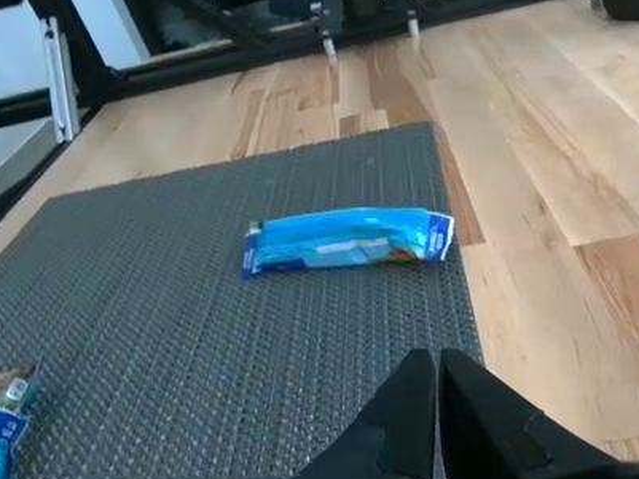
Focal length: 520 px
Distance from the jaw tips to the blue bar seen at (349, 241) along the approach axis? Reply in plain English. -> 19.5 cm from the fingertips.
Would the tool's pointing direction hit within 1.7 cm of the blue bar seen at (349, 241)? -> No.
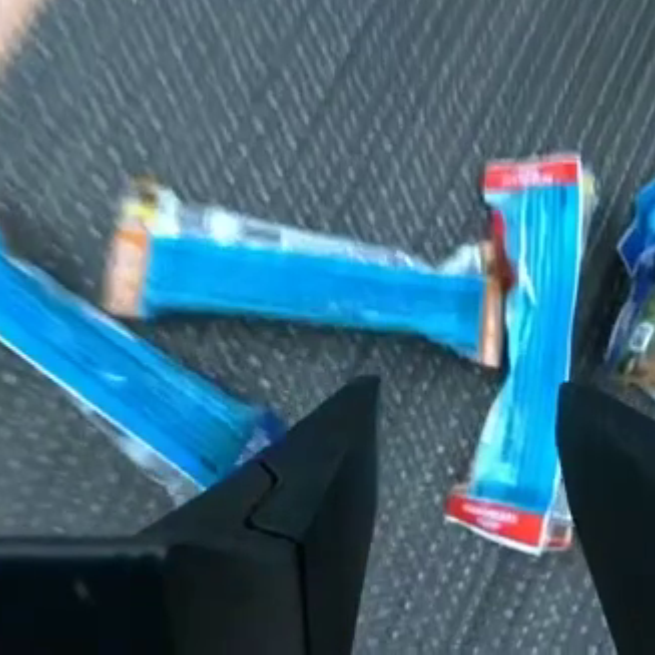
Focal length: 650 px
Distance from the jaw tips to the plain blue bar seen at (59, 335) along the approach axis? Reply in plain English. -> 8.1 cm from the fingertips.
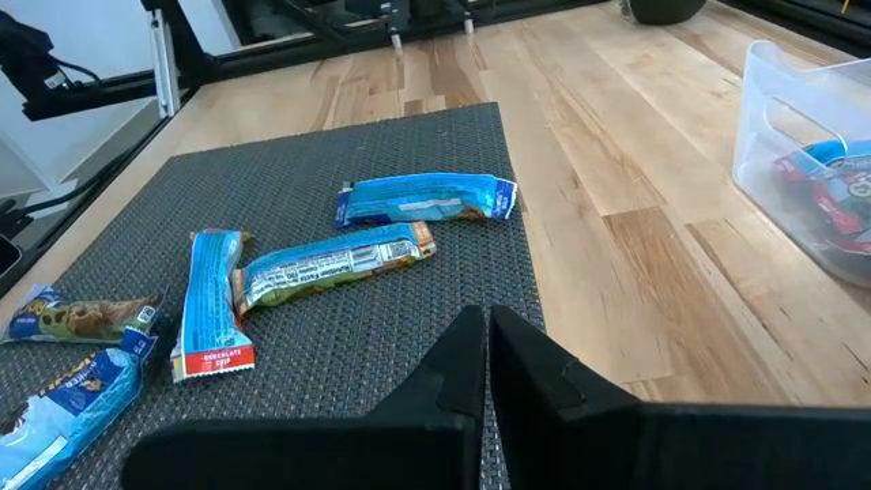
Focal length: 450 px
Distance from the jaw tips to the blue bar seen at (425, 200) along the approach axis? Reply in plain English. -> 19.4 cm from the fingertips.
